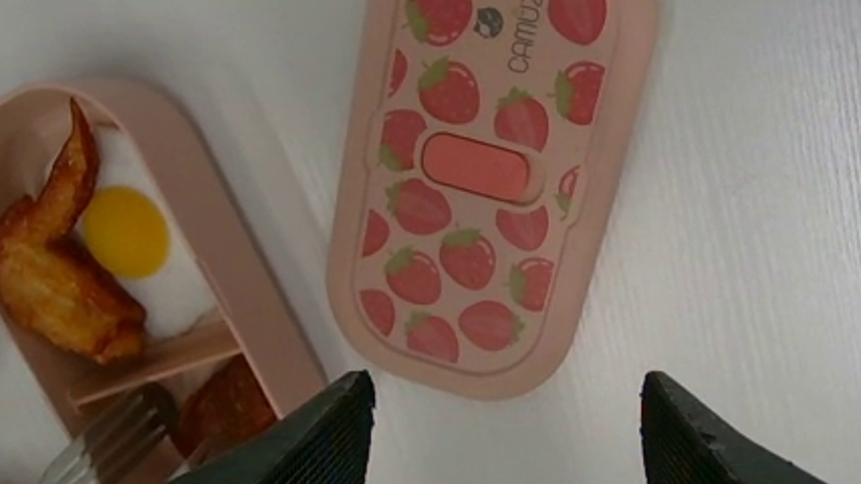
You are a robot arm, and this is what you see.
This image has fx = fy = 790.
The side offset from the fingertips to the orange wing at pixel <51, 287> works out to 19 centimetres left.
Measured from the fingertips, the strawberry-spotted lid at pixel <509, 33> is 16 centimetres away.
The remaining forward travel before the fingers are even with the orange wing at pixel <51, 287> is 12 centimetres.
